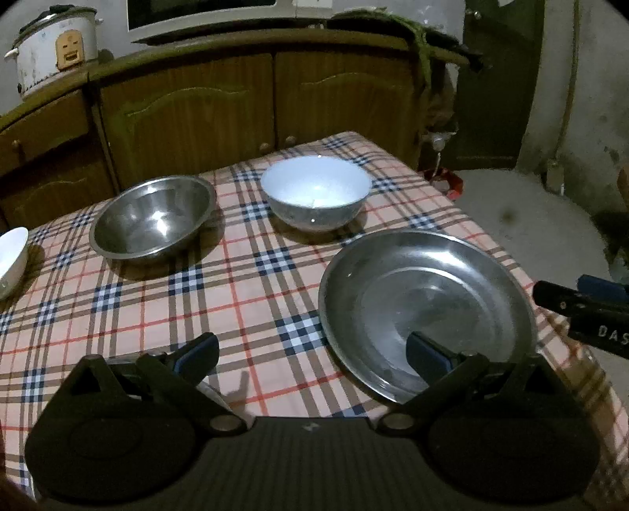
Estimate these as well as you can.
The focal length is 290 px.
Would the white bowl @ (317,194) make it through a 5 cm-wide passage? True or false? False.
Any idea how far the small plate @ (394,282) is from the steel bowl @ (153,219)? 32.2 cm.
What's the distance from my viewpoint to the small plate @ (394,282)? 29.6 cm.
